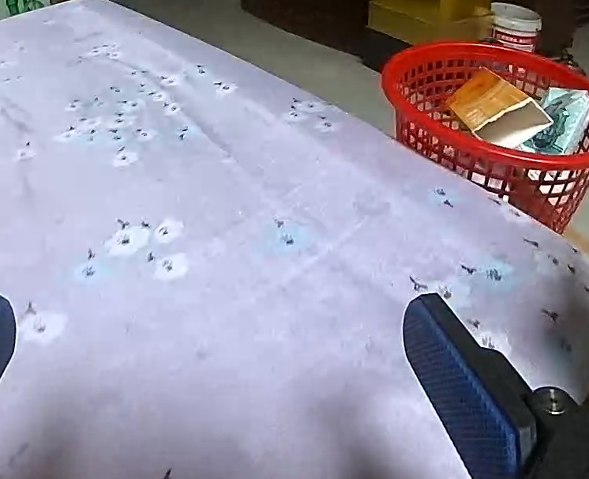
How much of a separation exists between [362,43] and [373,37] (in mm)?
124

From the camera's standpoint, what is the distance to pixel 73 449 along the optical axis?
0.540 ft

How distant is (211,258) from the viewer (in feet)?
0.824

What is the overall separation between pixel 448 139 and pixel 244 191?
134 mm

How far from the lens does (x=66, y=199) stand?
288 millimetres

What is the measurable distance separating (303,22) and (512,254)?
2.788 m

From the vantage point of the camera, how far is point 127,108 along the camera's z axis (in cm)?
38.5

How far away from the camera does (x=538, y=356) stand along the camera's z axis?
0.628 feet

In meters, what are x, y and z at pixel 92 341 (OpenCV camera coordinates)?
(-0.090, 0.050, 0.208)

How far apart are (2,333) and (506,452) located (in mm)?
106

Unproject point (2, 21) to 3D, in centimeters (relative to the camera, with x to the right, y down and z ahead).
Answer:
(-48.6, -35.7, 64.9)

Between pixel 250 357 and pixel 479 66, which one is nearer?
pixel 250 357

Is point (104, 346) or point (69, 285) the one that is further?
point (69, 285)

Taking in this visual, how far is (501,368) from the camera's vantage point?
8.8 cm

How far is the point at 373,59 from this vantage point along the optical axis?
7.496ft

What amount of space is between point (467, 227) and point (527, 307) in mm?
62

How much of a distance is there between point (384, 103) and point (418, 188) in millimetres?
1877

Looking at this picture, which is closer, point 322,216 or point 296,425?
point 296,425

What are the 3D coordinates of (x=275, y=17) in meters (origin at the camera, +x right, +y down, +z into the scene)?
(-0.089, -1.407, 2.888)

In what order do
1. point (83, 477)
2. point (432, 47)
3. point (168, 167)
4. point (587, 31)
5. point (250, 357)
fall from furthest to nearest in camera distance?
1. point (587, 31)
2. point (432, 47)
3. point (168, 167)
4. point (250, 357)
5. point (83, 477)

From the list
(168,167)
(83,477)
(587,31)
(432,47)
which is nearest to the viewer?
(83,477)

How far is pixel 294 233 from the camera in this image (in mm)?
264

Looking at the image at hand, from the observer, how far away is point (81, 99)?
1.325 ft
